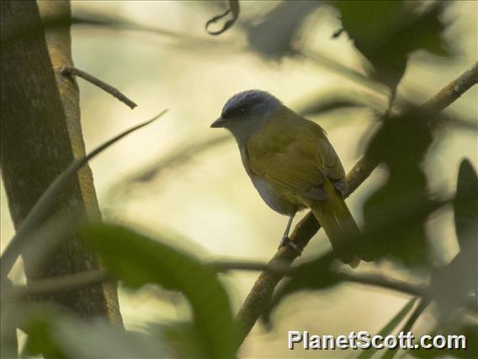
Measured from the camera, the dark leaf at column 399, row 193 is 86.2 centimeters away.
The depth of the thin twig at column 385, row 283 is 83.0 centimeters.
The photo places the bare twig at column 222, row 268 at a depth of 82.7 centimeters.
The distance of the dark leaf at column 399, row 193 from the bare twig at column 222, row 268 is about 13.8 centimeters.
The range from the camera to the surface at column 395, row 266 is 82.2 centimeters.
From the lens, the surface at column 142, row 237 is about 80.5 centimeters away.
The estimated depth of the surface at column 169, row 266 from the camera is 80.5 centimeters.
